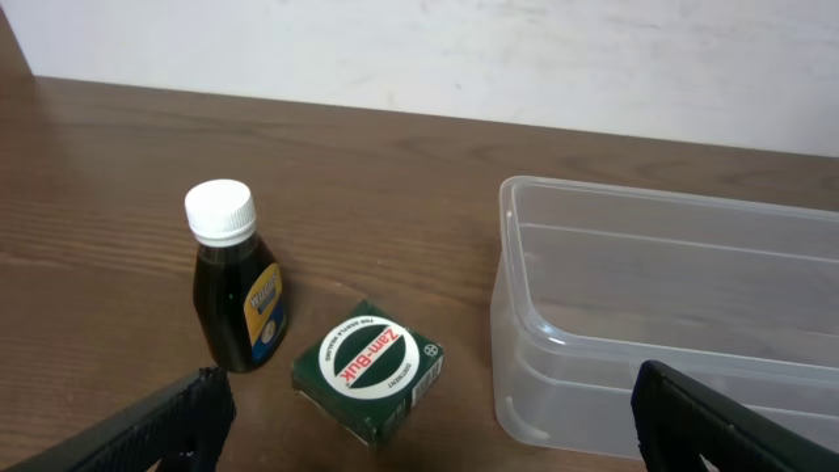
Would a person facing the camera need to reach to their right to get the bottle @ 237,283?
Yes

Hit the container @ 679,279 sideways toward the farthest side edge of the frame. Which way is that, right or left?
Left

